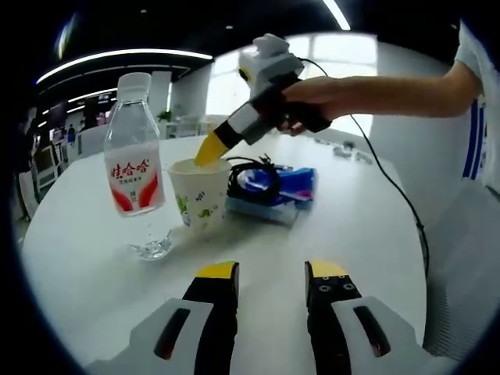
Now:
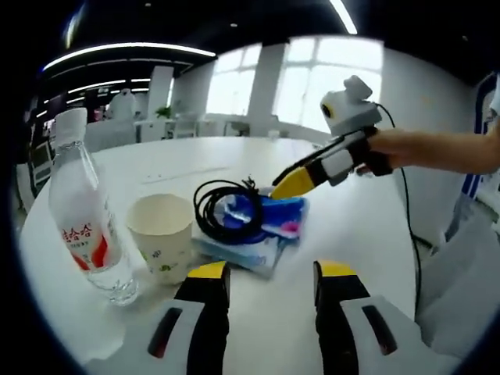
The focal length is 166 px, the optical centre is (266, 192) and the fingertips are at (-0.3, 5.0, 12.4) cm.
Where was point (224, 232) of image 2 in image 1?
[248, 194]
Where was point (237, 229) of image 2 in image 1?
[259, 192]
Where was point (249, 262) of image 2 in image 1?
[272, 214]
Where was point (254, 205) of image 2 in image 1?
[271, 176]
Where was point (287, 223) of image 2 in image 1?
[300, 190]
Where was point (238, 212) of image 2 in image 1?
[257, 182]
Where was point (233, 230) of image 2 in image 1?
[256, 192]
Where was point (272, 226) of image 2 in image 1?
[288, 192]
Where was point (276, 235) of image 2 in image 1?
[293, 199]
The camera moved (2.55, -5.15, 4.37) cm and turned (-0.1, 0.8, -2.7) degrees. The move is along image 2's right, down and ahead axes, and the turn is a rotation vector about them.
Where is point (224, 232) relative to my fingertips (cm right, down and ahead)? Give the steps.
Same point in image 1: (248, 194)
Lens distortion: small
Corrected for the turn = (248, 194) rotated by (0.1, -0.8, 2.7) degrees = (246, 193)
Parallax in y = 193 − 232 = -39 px
Pixels from centre = 193 − 192 = 1 px
Depth = (focal length × move down − pixels from centre × move ahead) ÷ parallax = (166 × (-5.15) − 1 × 4.37) ÷ (-39) = (-854.9 − 4.37) ÷ (-39) = -859.27 ÷ (-39) = 22.0 cm
Right of the camera ≈ -5.8 cm
Down from the camera ≈ 5.5 cm
Offset = (right, down, depth) − fingertips = (-5.8, 5.5, 22.0) − (-0.3, 5.0, 12.4) = (-5.5, 0.5, 9.6) cm
Between the fingers? no
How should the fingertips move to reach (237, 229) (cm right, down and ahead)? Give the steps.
Same point in image 1: (259, 192)
Lens distortion: small
Corrected for the turn = (259, 192) rotated by (0.1, -0.8, 2.7) degrees = (257, 191)
Parallax in y = 191 − 229 = -38 px
Pixels from centre = 191 − 192 = -1 px
Depth = (focal length × move down − pixels from centre × move ahead) ÷ parallax = (166 × (-5.15) − (-1) × 4.37) ÷ (-38) = (-854.9 − (-4.37)) ÷ (-38) = -850.53 ÷ (-38) = 22.4 cm
Right of the camera = (x − centre x) × depth ÷ focal length = (237 − 266) × 22.4 ÷ 166 = -3.9 cm
Down from the camera = (y − centre y) × depth ÷ focal length = (229 − 192) × 22.4 ÷ 166 = 5.0 cm
Offset = (right, down, depth) − fingertips = (-3.9, 5.0, 22.4) − (-0.3, 5.0, 12.4) = (-3.6, 0.0, 10.0) cm
Between the fingers? no
